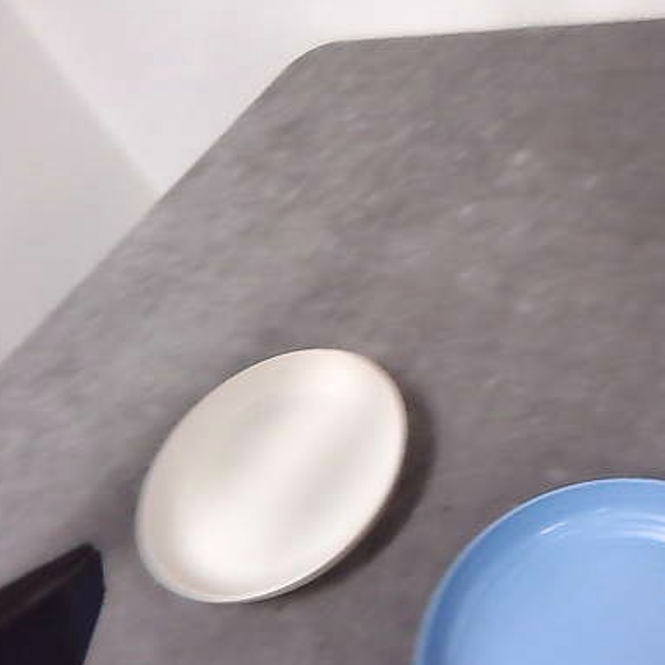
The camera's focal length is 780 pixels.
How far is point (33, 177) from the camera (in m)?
1.269
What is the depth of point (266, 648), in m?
0.462
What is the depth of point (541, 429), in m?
0.481
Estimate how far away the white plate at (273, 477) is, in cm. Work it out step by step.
Real span ~ 20.1 cm
Edge pixels: (164, 585), (381, 368)
Span in pixels = sqrt((381 - 164)**2 + (585 - 368)**2) = 307 px
Distance from the camera = focal length * real span / span in pixels = 780 * 20.1 / 307 = 51.1 cm
